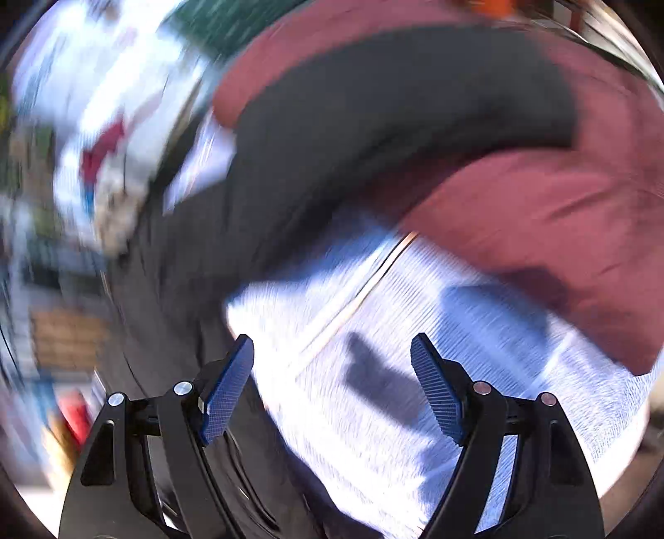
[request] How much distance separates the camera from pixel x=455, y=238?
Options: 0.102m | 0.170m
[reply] 0.170m
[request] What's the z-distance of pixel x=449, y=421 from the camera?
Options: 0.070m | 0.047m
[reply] 0.070m
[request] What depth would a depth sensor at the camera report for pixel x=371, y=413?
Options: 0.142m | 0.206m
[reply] 0.206m
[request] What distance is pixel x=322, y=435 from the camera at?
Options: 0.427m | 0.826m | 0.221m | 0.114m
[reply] 0.221m
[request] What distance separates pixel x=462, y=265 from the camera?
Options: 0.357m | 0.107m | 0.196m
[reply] 0.196m
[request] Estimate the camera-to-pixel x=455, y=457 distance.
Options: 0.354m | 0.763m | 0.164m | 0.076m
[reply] 0.164m
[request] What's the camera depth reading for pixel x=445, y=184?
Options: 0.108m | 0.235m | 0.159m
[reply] 0.159m
